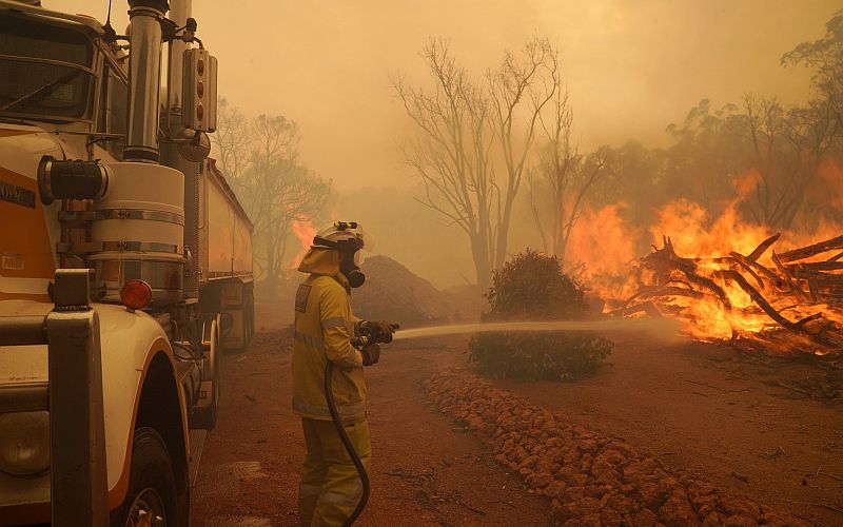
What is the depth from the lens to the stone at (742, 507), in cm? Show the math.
Opposite edges: (722, 503), (759, 508)
Physical size across the line of sight ≈ 29.2 cm
Apparent size = √((759 - 722)² + (508 - 503)²) = 37 px
Focal length ≈ 500 px
Distance = focal length × physical size / apparent size = 500 × 29.2 / 37 = 394.6 cm
